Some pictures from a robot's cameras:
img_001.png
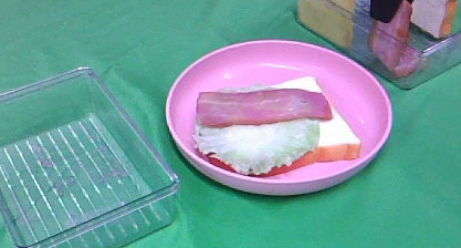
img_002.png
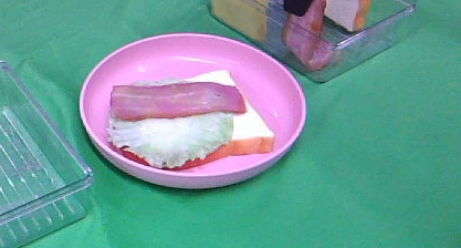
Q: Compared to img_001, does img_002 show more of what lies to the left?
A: No
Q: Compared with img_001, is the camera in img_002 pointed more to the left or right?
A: Right
